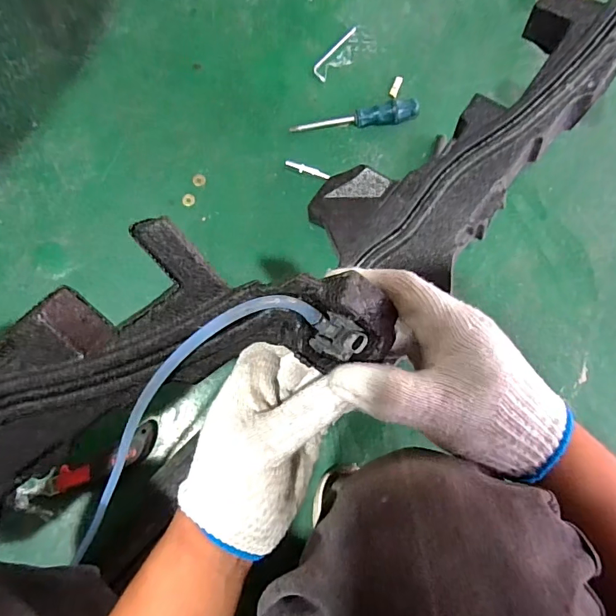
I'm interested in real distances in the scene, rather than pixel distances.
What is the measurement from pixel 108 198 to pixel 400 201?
415 mm

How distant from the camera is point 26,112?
642 mm

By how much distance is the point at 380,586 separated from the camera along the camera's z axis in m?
0.178

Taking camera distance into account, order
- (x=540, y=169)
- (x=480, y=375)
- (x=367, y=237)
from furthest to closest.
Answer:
(x=540, y=169)
(x=367, y=237)
(x=480, y=375)

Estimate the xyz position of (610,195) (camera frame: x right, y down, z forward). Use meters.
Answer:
(0.487, -0.182, 0.713)

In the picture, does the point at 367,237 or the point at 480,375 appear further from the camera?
the point at 367,237

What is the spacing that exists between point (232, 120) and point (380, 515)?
24.01 inches

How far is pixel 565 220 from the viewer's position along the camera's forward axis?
2.290ft

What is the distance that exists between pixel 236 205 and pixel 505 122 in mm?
365

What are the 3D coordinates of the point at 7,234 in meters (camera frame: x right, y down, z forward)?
(-0.415, -0.102, 0.612)

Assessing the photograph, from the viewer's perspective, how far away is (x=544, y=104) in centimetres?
48.6

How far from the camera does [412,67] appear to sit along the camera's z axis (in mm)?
714

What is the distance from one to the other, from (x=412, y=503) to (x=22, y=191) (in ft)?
2.183

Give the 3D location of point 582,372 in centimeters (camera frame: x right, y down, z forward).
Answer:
(40.9, 9.6, 65.9)

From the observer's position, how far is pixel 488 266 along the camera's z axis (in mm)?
664

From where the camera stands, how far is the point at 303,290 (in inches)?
10.85

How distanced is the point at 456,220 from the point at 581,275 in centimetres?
30.2

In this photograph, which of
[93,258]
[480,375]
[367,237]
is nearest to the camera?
[480,375]

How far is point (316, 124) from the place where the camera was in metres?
0.677

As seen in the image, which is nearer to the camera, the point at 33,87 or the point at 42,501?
the point at 42,501

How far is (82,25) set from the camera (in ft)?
2.173

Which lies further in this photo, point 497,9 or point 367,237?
point 497,9

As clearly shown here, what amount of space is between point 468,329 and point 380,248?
313mm
